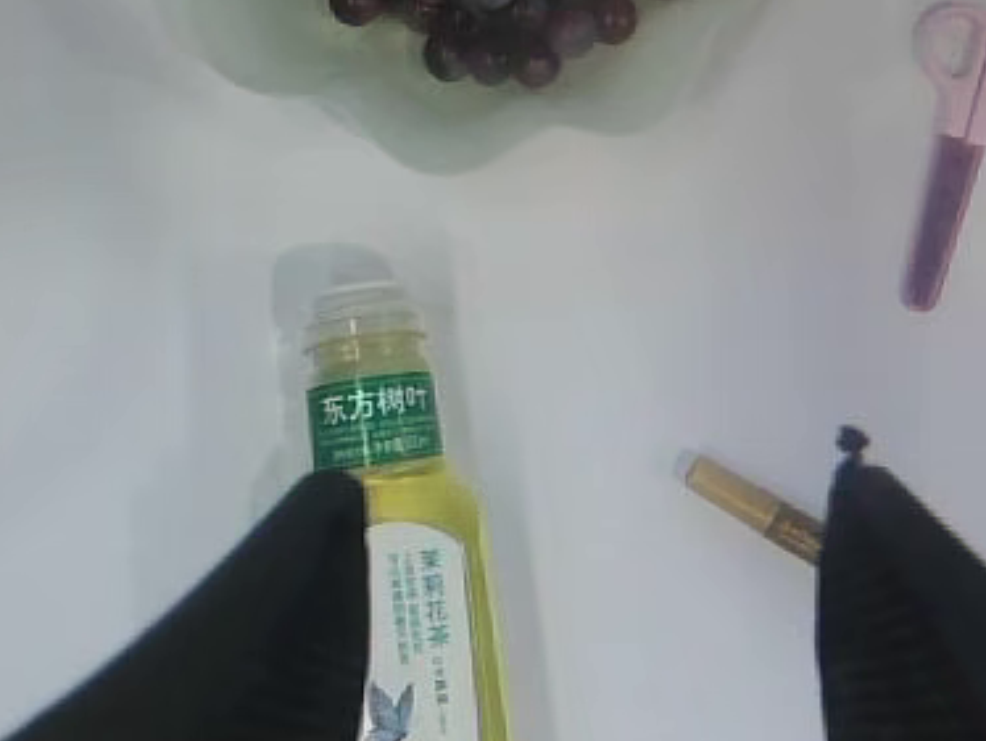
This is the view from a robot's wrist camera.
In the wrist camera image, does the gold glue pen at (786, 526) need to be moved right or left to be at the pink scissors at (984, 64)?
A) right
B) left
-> A)
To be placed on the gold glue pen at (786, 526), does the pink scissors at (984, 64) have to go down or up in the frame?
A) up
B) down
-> B)
